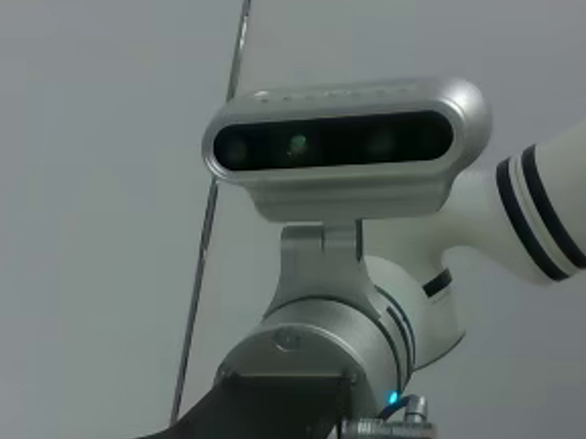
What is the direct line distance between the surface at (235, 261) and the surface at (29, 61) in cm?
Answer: Somewhere around 19.8 cm.
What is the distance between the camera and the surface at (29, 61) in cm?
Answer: Looks like 85.1 cm.
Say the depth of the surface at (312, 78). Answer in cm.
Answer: Looks like 85.6 cm.
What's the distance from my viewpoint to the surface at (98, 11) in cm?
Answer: 85.0 cm.
